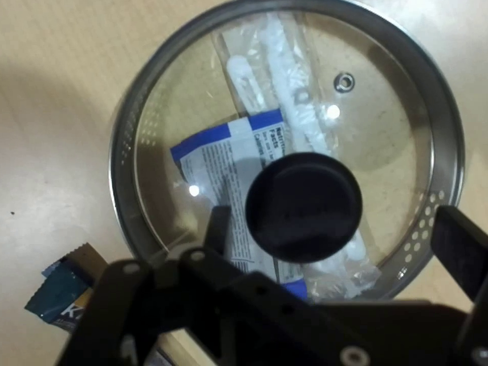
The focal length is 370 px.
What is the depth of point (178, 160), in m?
0.23
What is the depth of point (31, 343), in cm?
27.4
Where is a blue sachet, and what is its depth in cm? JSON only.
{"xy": [216, 162], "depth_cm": 22.4}
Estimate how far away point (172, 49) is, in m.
0.22
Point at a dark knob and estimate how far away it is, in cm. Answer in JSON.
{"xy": [302, 208], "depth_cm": 16.9}
